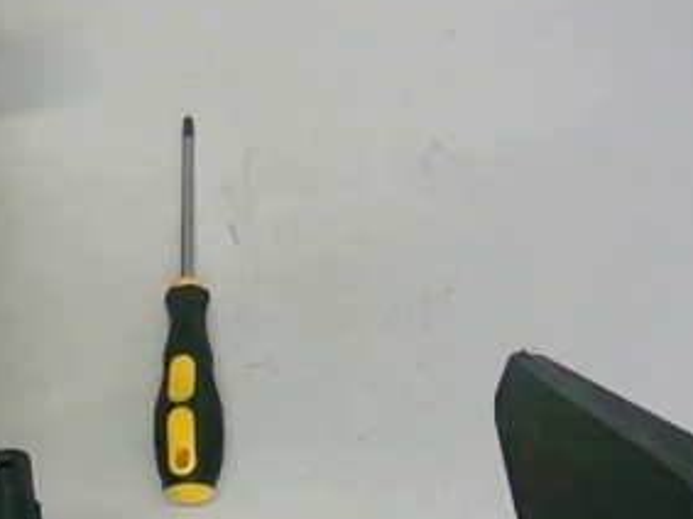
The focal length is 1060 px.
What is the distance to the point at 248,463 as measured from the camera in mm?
465

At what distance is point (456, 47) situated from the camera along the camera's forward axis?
56.4 cm

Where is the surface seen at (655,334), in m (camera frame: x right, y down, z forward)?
(0.136, 0.033, 0.499)

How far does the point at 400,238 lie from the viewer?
515mm

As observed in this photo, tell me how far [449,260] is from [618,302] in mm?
78

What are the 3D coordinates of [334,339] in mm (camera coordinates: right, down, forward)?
(-7, 36, 491)

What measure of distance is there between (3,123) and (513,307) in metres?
0.272

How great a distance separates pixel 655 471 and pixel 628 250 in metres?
0.424

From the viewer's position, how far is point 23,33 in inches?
22.04

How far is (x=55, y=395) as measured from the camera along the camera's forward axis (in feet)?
1.555

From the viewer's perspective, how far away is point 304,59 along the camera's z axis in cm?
55.7

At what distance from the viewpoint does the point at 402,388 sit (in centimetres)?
48.3

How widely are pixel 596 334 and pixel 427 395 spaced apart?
0.082m

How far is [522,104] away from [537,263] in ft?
0.292

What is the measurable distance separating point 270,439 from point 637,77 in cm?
26.5

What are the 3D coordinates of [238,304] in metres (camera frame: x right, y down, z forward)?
(-0.052, 0.021, 0.497)

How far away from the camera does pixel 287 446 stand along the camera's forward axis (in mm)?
469

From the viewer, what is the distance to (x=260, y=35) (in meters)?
0.563
